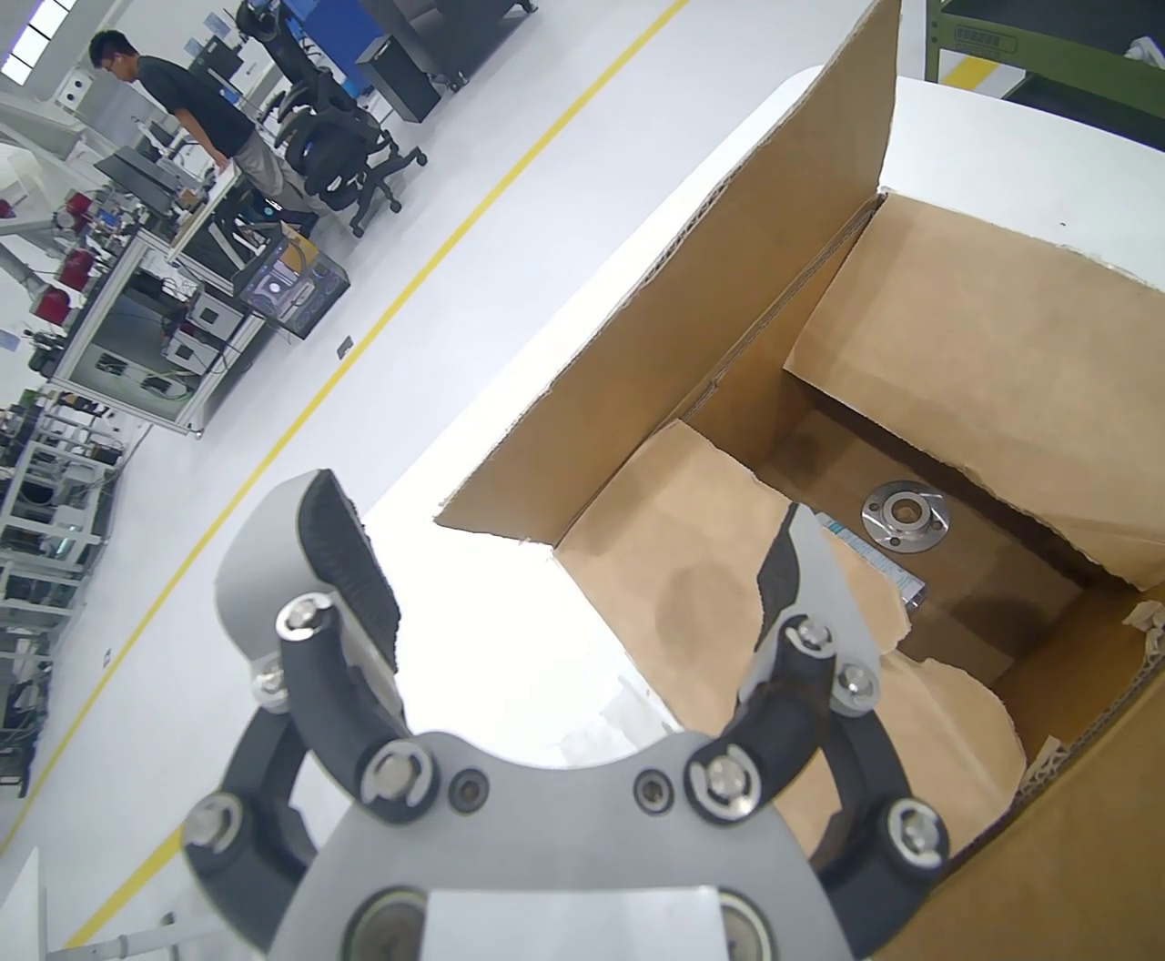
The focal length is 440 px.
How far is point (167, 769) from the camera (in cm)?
188.4
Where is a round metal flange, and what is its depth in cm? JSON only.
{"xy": [904, 515], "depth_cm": 30.8}
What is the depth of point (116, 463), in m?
3.702
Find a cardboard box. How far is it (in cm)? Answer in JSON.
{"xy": [786, 328], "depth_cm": 27.7}
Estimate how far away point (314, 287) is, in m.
2.424
